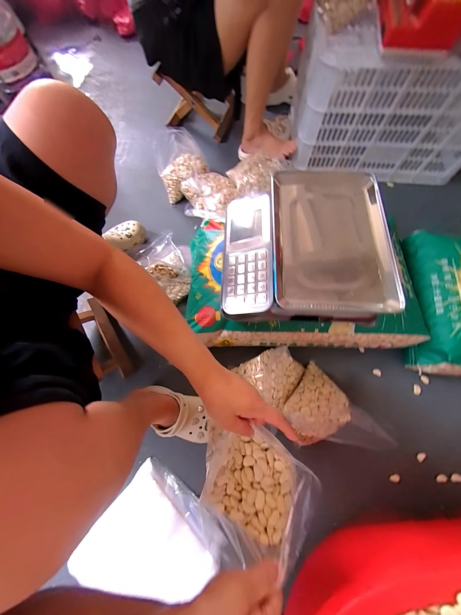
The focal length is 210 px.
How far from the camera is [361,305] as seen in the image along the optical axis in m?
0.391

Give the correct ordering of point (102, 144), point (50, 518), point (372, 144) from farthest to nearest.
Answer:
point (372, 144) > point (102, 144) > point (50, 518)

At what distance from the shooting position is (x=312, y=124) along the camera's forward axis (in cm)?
65.5

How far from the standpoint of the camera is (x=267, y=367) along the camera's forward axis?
21.28 inches

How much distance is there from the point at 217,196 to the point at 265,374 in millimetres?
593

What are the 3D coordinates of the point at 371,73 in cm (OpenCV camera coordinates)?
(35.1, -58.5, 52.3)

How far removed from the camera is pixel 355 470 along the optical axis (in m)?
0.563

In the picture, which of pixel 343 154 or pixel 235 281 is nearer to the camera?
pixel 235 281

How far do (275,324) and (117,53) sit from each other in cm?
158.3

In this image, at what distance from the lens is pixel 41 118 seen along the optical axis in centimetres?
30.2

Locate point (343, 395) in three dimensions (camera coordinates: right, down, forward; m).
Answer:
(0.279, 0.217, 0.518)

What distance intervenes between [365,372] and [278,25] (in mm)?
970

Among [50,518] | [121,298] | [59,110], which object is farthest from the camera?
[59,110]

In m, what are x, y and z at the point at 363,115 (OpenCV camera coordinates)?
(0.387, -0.558, 0.611)

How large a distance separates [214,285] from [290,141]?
24.18 inches

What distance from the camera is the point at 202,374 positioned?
11.01 inches

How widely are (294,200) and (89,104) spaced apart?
1.290ft

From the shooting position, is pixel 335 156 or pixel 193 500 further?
pixel 335 156

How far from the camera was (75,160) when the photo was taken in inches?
14.10

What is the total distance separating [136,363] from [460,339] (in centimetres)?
83.5

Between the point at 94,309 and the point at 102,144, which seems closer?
the point at 102,144

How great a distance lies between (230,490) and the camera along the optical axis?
1.102ft

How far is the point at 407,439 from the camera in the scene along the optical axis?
55.2cm
